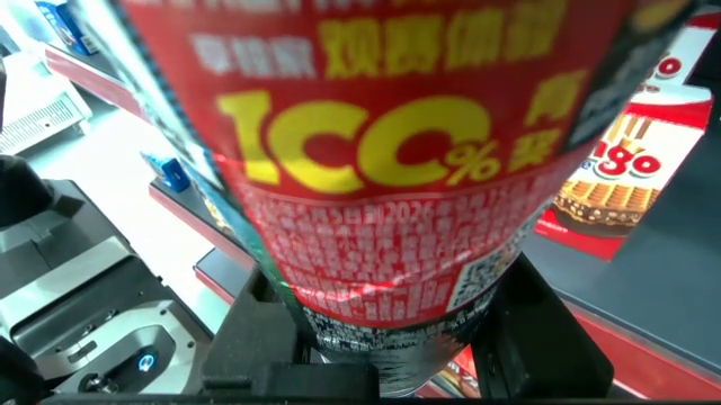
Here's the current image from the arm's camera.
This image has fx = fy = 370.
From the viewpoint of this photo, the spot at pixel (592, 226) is 279 millimeters away.
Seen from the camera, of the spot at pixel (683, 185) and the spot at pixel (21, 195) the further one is the spot at pixel (21, 195).
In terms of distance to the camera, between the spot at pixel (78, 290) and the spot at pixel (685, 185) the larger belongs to the spot at pixel (78, 290).
